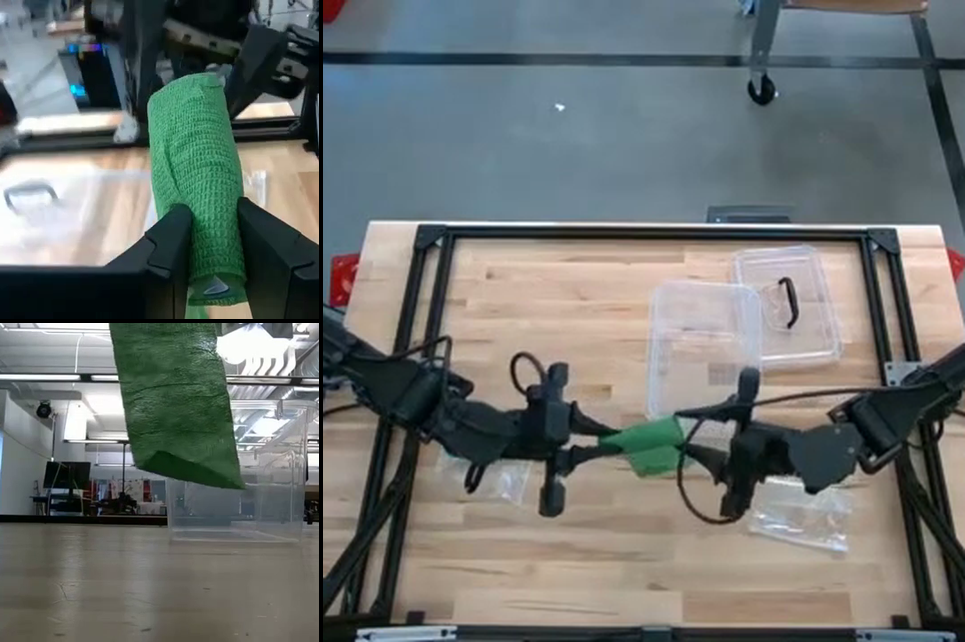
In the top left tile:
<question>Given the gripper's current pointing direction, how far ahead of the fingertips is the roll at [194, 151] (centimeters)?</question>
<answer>1.4cm</answer>
